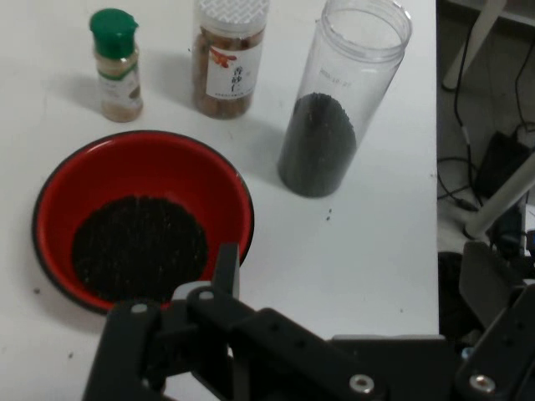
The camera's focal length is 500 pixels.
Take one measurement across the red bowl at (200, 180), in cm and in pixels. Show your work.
True size ~ 15.3 cm
Edges: (42, 266), (233, 168)
Size in the image = sqrt((233 - 42)**2 + (266 - 168)**2) = 215 px
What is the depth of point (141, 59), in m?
0.528
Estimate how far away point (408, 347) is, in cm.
11.4
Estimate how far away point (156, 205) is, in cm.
42.4
